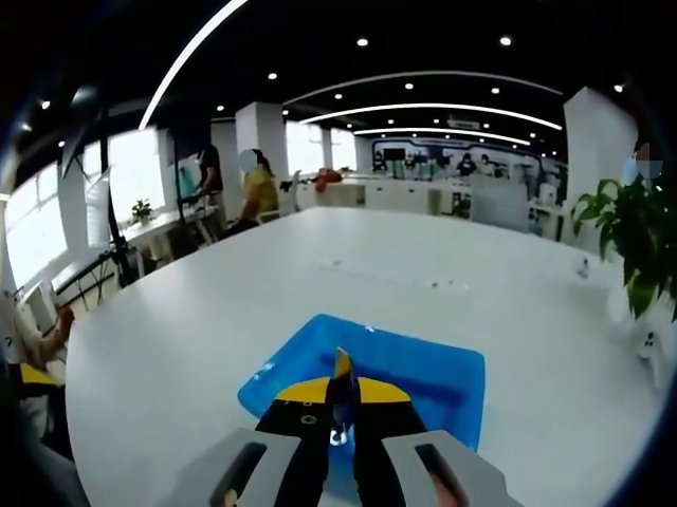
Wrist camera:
<question>Tell me how far into the scene the surface at (x=439, y=292) sits, measured from the camera. (Unit: cm) Answer in JSON.</question>
<answer>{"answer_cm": 34.7}</answer>
<question>Which one is closer up, the surface at (x=426, y=396) or the tweezers at pixel (x=341, y=368)? Answer in JSON.</question>
<answer>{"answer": "tweezers at pixel (x=341, y=368)"}</answer>
<question>The surface at (x=481, y=229) vs the surface at (x=419, y=186), which is nearer the lens? Answer in JSON.</question>
<answer>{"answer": "surface at (x=481, y=229)"}</answer>
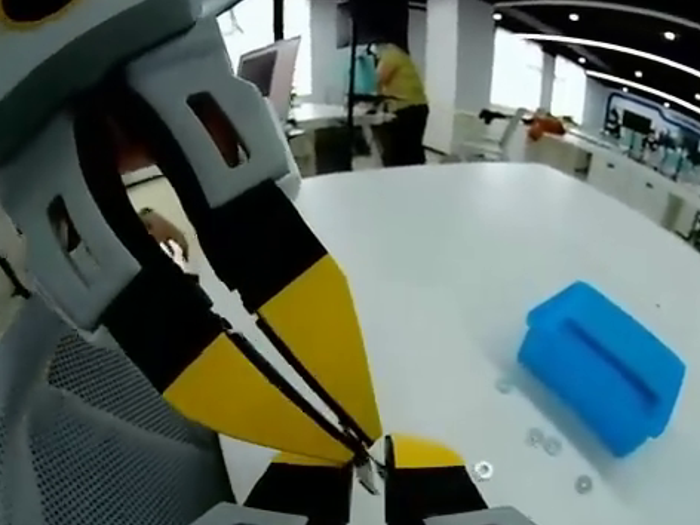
<question>Tell me how far into the scene the washers at pixel (x=536, y=441) sits, measured from the camera. (Unit: cm) Answer in JSON.</question>
<answer>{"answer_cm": 18.9}</answer>
<question>Which one is closer up, the blue container at pixel (x=602, y=364) or the surface at (x=625, y=309)? Answer in JSON.</question>
<answer>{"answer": "blue container at pixel (x=602, y=364)"}</answer>
<question>The surface at (x=294, y=17) vs the surface at (x=527, y=285), which is nearer the lens? Answer in JSON.</question>
<answer>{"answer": "surface at (x=527, y=285)"}</answer>
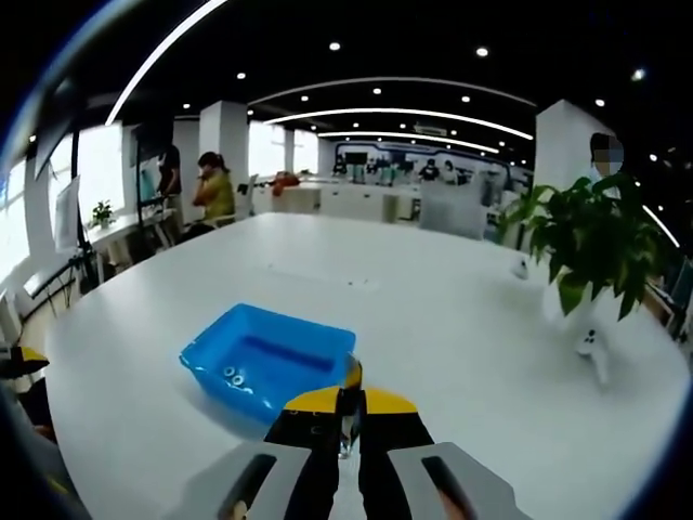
<question>Tell me how far into the scene the surface at (x=267, y=194) sits, measured from the camera. (Unit: cm) Answer in JSON.</question>
<answer>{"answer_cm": 293.0}</answer>
<question>Which one is closer up, the surface at (x=374, y=342) or the surface at (x=292, y=284)? Answer in JSON.</question>
<answer>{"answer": "surface at (x=374, y=342)"}</answer>
<question>The surface at (x=282, y=287) vs the surface at (x=366, y=364), which is nearer the lens? Answer in JSON.</question>
<answer>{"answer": "surface at (x=366, y=364)"}</answer>
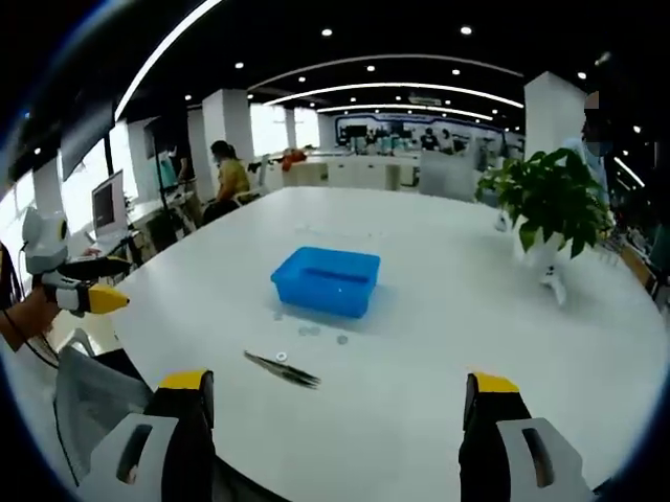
<question>Tell me how far into the scene the blue container at pixel (x=325, y=280) sits, measured from the camera. (Unit: cm) Answer in JSON.</question>
<answer>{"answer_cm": 43.3}</answer>
<question>Which one is closer up, the surface at (x=201, y=238) or the surface at (x=415, y=108)? Answer in JSON.</question>
<answer>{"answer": "surface at (x=201, y=238)"}</answer>
<question>The surface at (x=514, y=222) vs the surface at (x=254, y=164), which is nearer the lens? Answer in JSON.</question>
<answer>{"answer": "surface at (x=514, y=222)"}</answer>
